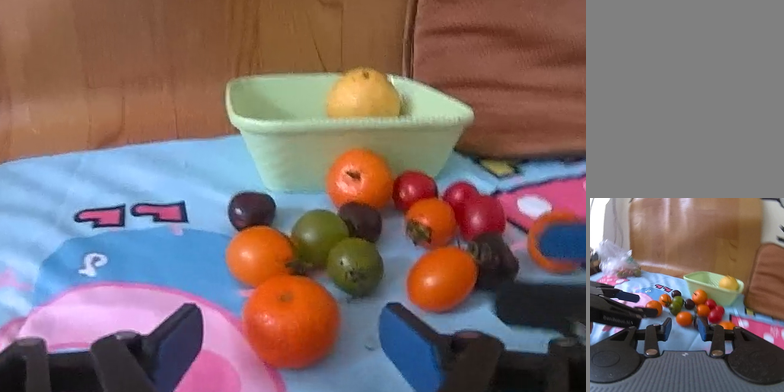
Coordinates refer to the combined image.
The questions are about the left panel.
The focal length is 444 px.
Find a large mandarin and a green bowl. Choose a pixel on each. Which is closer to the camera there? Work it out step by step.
Large mandarin: at (290, 320), depth ≈ 16.1 cm
Green bowl: at (293, 148), depth ≈ 27.1 cm
Compare the depths: 16.1 < 27.1
Closer: large mandarin
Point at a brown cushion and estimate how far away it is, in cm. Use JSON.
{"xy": [519, 39], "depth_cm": 45.3}
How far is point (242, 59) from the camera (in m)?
0.425
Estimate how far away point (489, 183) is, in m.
0.311
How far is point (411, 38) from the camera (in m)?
0.440
